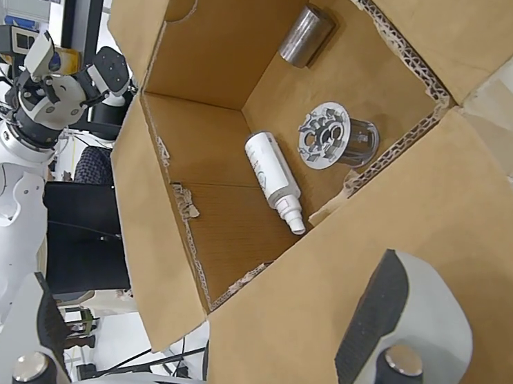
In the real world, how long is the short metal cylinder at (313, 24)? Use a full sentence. A ruler laid along the short metal cylinder at (313, 24) would read about 55 mm.
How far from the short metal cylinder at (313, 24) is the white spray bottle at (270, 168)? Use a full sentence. The distance separating the white spray bottle at (270, 168) and the short metal cylinder at (313, 24) is roughly 146 mm.
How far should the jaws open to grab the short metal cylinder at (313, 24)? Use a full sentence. In reality, the short metal cylinder at (313, 24) is 36 mm wide.
